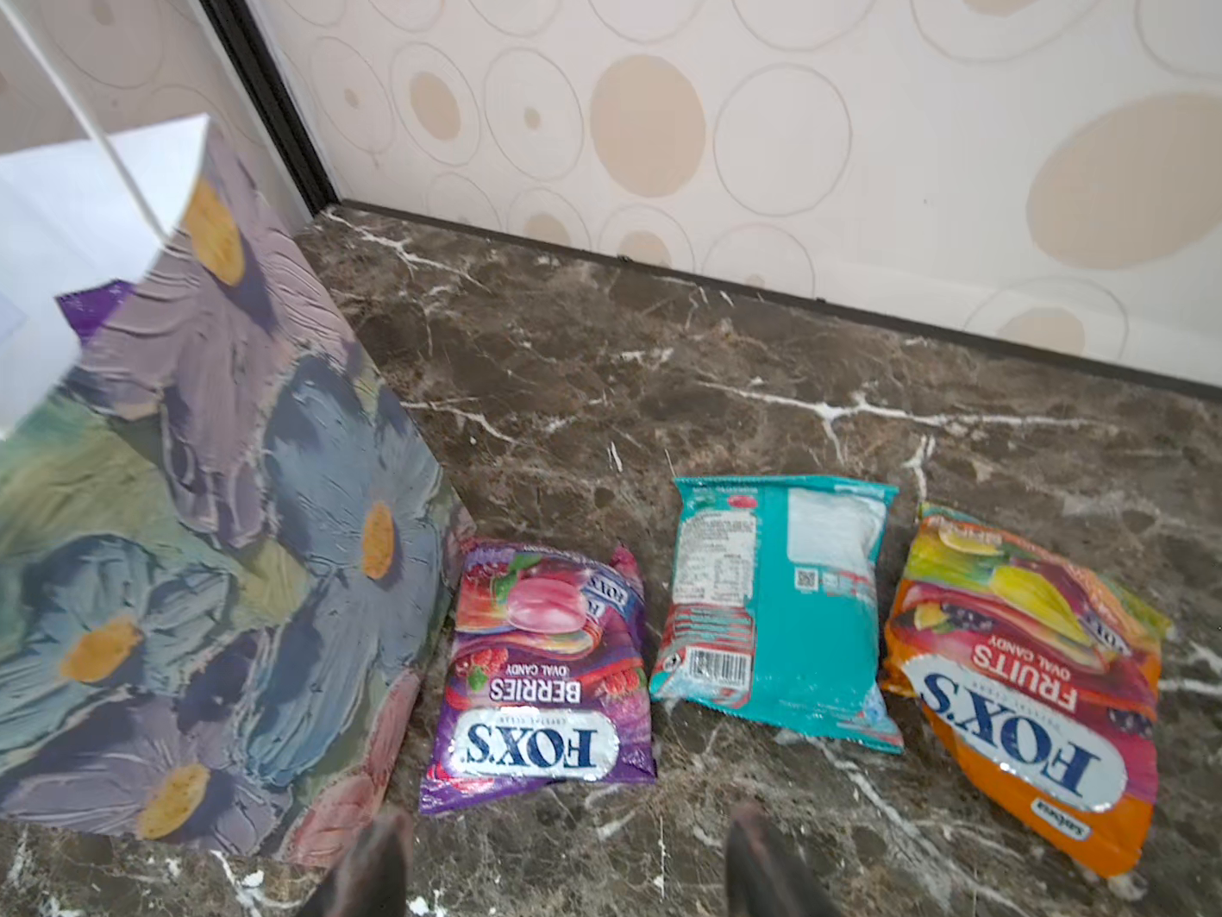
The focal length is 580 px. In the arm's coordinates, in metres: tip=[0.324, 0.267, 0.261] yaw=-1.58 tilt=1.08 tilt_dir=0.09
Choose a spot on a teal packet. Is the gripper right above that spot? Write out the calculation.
Teal packet: at (777, 600)
Where the gripper would land: (643, 905)
Gap right in the image ~ 0.090 m
Gap up in the image ~ 0.134 m
Image right, in the arm's axes = (cos(yaw), sin(yaw)) = (cos(-1.58), sin(-1.58)) = (-0.009, -1.000)
Image up, in the arm's axes = (-sin(yaw), cos(yaw)) = (1.000, -0.009)
Move = gap right * image right + gap up * image up = 0.090 * (-0.009, -1.000) + 0.134 * (1.000, -0.009) = (0.133, -0.091) m
Goal = tip + move = (0.324, 0.267) + (0.133, -0.091) = (0.457, 0.176) m
Length of the move = sqrt(0.133**2 + (-0.091)**2) = 0.161 m
Lined up (within 0.02 m)? 0.161 >= 0.02, so no
